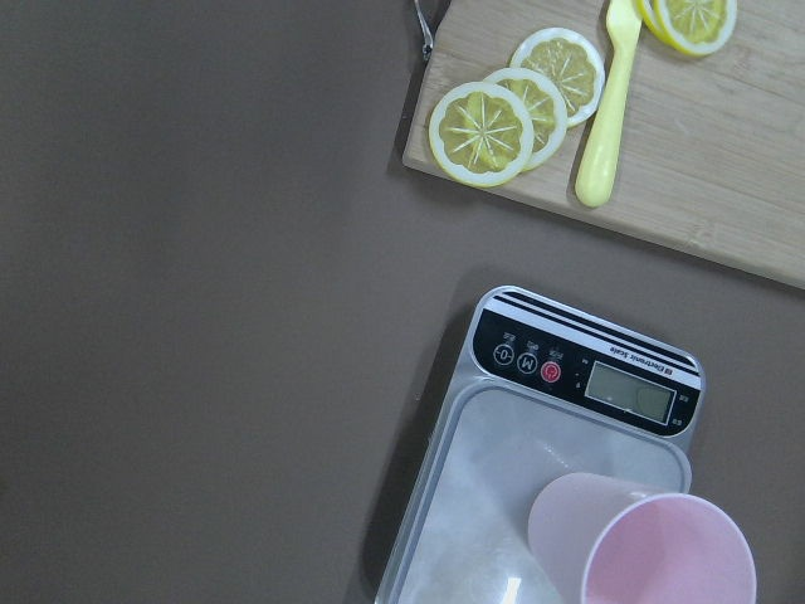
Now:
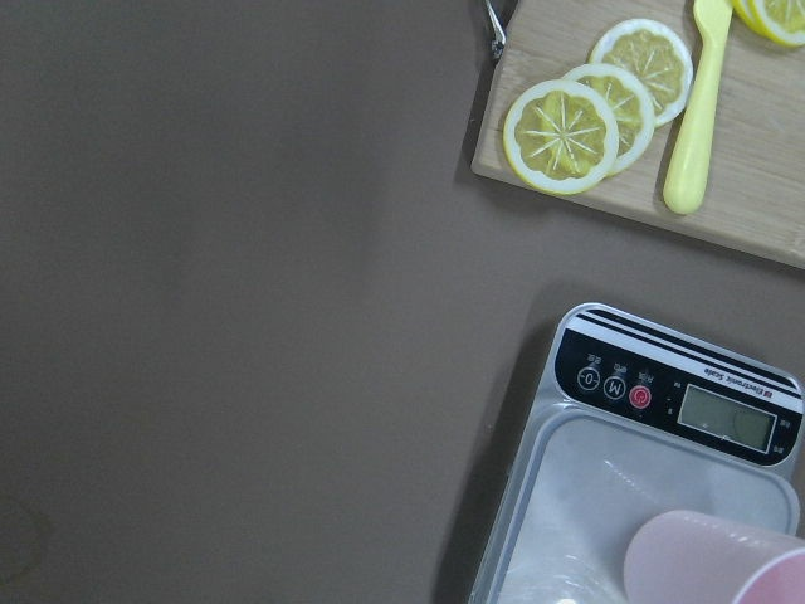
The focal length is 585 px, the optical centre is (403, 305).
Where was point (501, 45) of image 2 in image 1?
[429, 49]
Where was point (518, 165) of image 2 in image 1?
[442, 159]
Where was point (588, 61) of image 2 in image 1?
[508, 65]
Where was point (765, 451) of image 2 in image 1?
[664, 423]
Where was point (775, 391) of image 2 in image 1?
[675, 369]
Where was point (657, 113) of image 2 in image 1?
[570, 114]
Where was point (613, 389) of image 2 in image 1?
[525, 364]
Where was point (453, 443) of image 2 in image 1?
[381, 413]
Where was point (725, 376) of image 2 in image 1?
[629, 355]
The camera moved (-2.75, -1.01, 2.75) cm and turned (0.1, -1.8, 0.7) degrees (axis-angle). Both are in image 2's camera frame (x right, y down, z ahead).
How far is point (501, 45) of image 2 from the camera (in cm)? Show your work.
Same point in image 1: (429, 49)
Lens distortion: small
Without the rotation = (429, 49) rotated by (-0.1, 1.8, -0.7) degrees = (444, 49)
Shift in x = 444 - 501 = -57 px
Pixels from centre = 444 - 403 = 41 px
Depth = (focal length * move right - pixels from centre * move ahead) / shift = (585 * (-2.75) - 41 * 2.75) / (-57) = (-1608.75 - 112.75) / (-57) = -1721.5 / (-57) = 30.2 cm
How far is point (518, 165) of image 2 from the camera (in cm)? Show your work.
Same point in image 1: (442, 159)
Lens distortion: small
Without the rotation = (442, 159) rotated by (-0.1, 1.8, -0.7) degrees = (459, 159)
Shift in x = 459 - 518 = -59 px
Pixels from centre = 459 - 403 = 56 px
Depth = (focal length * move right - pixels from centre * move ahead) / shift = (585 * (-2.75) - 56 * 2.75) / (-59) = (-1608.75 - 154) / (-59) = -1762.75 / (-59) = 29.9 cm
